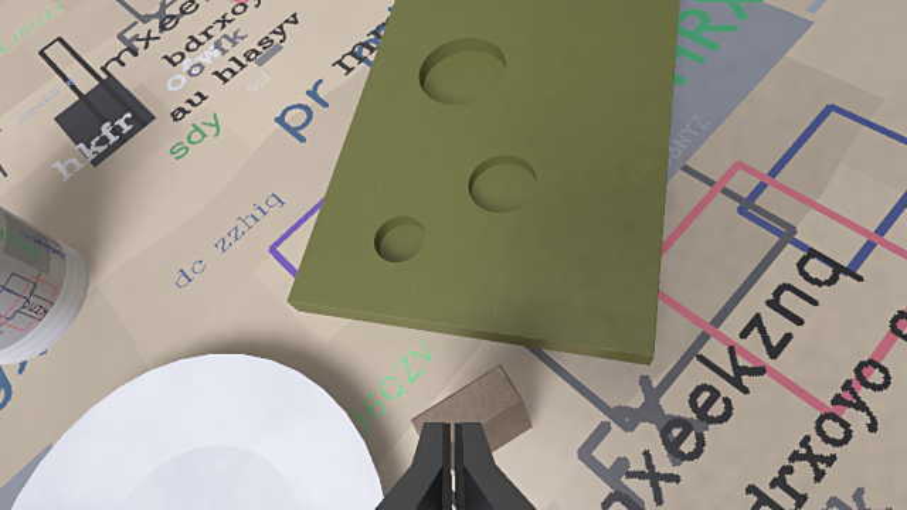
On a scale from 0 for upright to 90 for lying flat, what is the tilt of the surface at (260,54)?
around 90 deg
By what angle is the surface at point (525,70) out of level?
around 0 deg
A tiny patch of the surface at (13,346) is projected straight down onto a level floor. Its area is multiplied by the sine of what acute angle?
around 1 deg
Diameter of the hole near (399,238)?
around 2.4 centimetres
